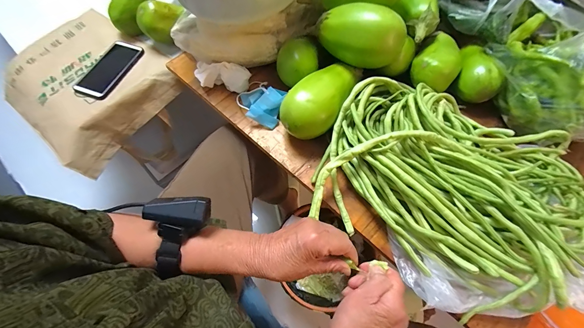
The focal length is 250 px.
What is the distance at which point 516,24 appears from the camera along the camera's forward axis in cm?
46.5

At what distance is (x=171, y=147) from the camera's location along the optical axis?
691 mm

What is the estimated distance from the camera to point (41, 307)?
162mm

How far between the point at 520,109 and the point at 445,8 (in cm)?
23.9

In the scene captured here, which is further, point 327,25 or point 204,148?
point 204,148

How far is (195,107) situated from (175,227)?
427 millimetres

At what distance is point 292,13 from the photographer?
19.71 inches

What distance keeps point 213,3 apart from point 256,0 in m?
0.069

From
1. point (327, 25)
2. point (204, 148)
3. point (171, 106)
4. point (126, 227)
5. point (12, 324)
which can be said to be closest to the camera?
point (12, 324)

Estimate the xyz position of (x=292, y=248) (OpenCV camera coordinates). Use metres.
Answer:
(0.001, 0.095, 0.281)

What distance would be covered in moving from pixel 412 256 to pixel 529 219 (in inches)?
5.75

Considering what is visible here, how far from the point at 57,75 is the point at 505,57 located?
89.6 centimetres

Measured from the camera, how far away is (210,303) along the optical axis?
10.15 inches

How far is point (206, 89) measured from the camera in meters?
0.508

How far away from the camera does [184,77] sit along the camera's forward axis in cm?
52.7

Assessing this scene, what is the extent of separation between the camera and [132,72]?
0.561m

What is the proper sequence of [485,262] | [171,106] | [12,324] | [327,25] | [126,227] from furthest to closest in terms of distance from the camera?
[171,106], [327,25], [485,262], [126,227], [12,324]

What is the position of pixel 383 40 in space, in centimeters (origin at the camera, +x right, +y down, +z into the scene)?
(14.6, -19.7, 40.2)

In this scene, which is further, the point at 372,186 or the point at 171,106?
the point at 171,106

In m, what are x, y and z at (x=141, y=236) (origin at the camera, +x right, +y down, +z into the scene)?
(-0.174, 0.084, 0.291)

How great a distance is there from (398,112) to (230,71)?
31.6cm

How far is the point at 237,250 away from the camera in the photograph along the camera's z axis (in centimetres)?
29.6
